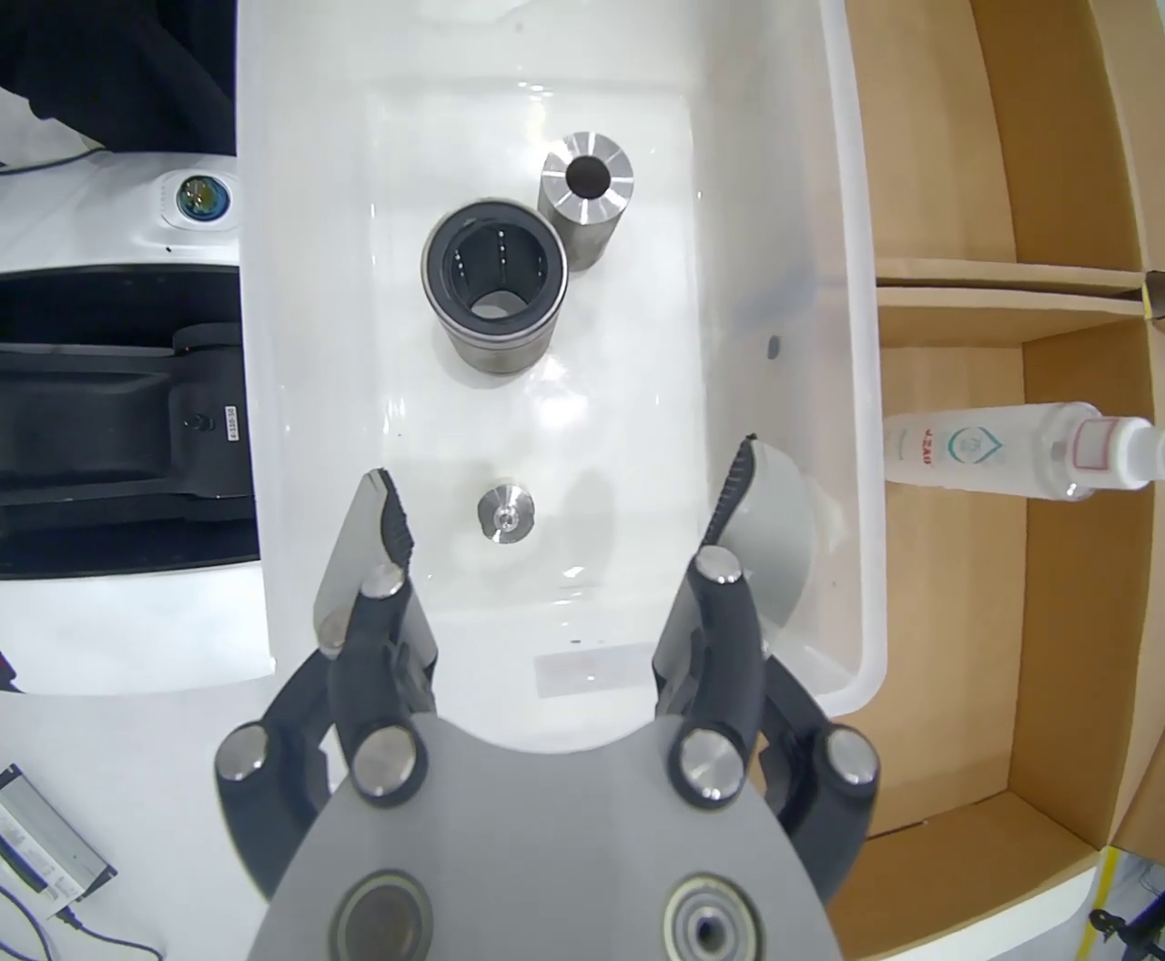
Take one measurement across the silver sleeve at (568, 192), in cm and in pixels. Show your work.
Actual span ≈ 3.5 cm
Opposite edges: (540, 178), (619, 218)
Span in pixels = √((619 - 540)² + (218 - 178)²) = 89 px
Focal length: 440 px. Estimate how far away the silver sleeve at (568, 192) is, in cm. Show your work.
Distance = focal length · actual span / span in pixels = 440 · 3.5 / 89 = 17.3 cm
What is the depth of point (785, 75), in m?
0.15
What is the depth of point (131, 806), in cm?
70.4
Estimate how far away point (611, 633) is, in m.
0.23
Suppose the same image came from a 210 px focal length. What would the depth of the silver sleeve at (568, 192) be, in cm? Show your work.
Distance = focal length · actual span / span in pixels = 210 · 3.5 / 89 = 8.3 cm
